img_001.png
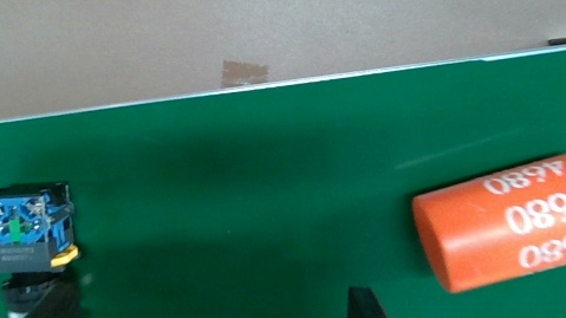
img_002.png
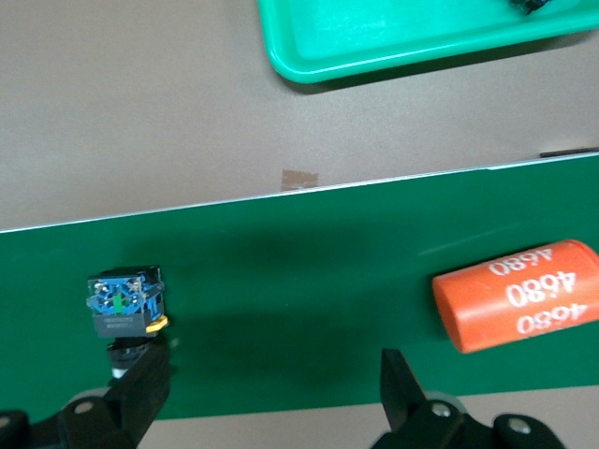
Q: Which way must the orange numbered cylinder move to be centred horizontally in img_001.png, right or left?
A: left
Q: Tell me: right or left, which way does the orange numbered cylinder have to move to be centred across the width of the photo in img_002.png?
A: left
